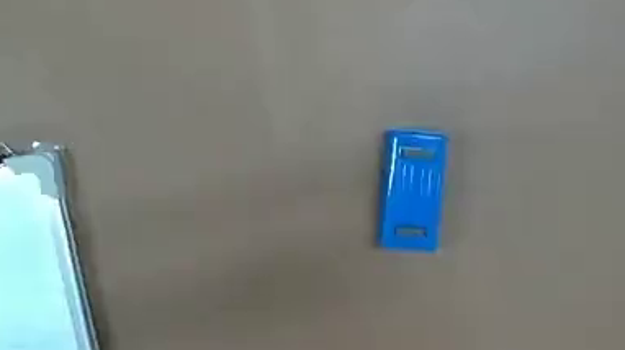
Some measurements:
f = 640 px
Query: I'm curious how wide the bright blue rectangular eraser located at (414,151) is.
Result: 0.054 m.
